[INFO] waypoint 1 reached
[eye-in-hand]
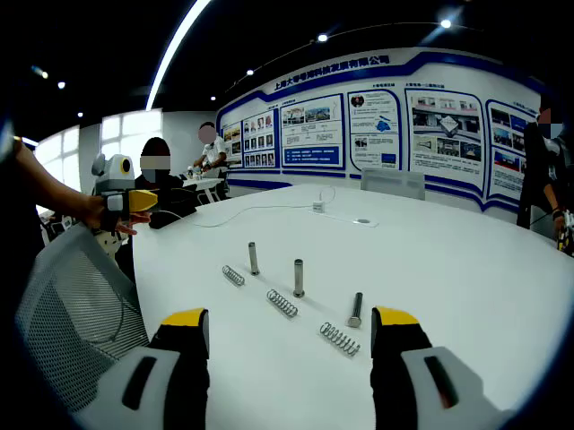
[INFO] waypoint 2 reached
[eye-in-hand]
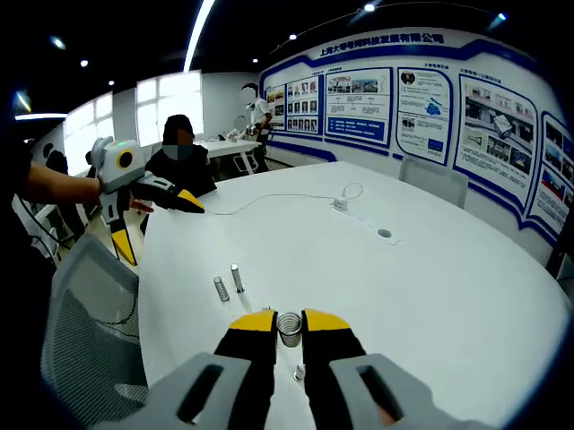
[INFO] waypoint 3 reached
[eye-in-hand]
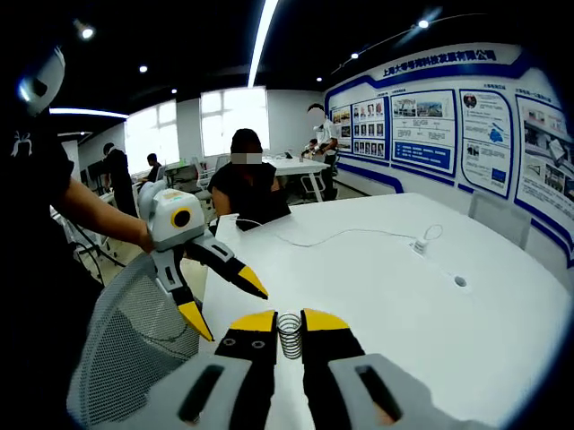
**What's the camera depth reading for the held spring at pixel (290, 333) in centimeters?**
roughly 10.5 centimeters

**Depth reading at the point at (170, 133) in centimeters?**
roughly 363.6 centimeters

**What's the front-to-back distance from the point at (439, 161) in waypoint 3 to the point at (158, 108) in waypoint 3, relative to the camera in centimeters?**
roughly 159.8 centimeters

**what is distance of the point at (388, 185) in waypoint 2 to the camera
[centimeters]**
roughly 81.7 centimeters

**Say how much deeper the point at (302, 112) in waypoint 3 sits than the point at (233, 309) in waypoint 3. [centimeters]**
roughly 391.7 centimeters

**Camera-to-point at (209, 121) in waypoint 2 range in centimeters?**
roughly 378.4 centimeters

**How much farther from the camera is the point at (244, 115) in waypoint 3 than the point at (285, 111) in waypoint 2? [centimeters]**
55.7 centimeters

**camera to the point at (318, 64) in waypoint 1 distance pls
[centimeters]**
roughly 204.7 centimeters

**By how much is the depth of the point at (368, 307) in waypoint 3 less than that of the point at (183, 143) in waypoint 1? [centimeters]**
354.0 centimeters

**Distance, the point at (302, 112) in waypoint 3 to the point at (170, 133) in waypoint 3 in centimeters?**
roughly 340.3 centimeters

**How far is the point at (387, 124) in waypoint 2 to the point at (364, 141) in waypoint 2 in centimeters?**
roughly 43.1 centimeters

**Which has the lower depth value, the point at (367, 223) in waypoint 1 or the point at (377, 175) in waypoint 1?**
the point at (367, 223) in waypoint 1

